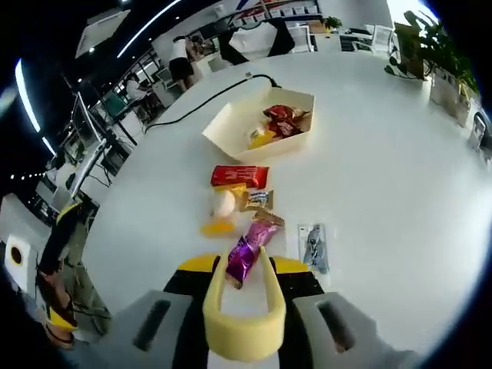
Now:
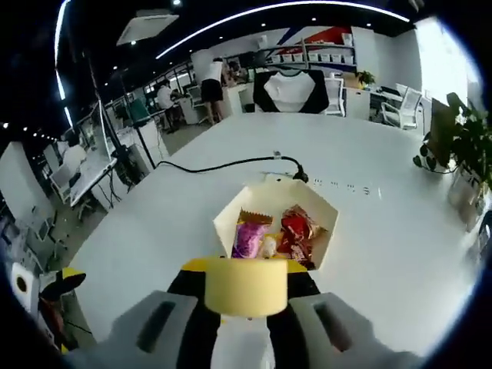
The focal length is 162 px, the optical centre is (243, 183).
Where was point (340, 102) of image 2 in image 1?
[310, 48]
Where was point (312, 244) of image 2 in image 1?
[297, 122]
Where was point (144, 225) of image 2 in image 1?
[141, 175]
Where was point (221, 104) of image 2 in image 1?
[193, 77]
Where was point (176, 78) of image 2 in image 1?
[143, 70]
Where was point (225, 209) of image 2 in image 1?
[213, 121]
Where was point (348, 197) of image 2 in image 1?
[324, 94]
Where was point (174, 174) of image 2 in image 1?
[161, 130]
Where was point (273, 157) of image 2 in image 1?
[246, 79]
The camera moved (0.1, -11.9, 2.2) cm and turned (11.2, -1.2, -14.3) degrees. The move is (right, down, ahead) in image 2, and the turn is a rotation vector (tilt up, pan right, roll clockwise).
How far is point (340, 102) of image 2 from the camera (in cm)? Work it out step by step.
Match in image 1: (310, 48)
Lens distortion: too large to triangulate
Depth by eye ~ 162.5 cm
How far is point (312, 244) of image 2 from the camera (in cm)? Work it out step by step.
Match in image 1: (297, 122)
Lens distortion: too large to triangulate
Depth by eye ~ 22.4 cm
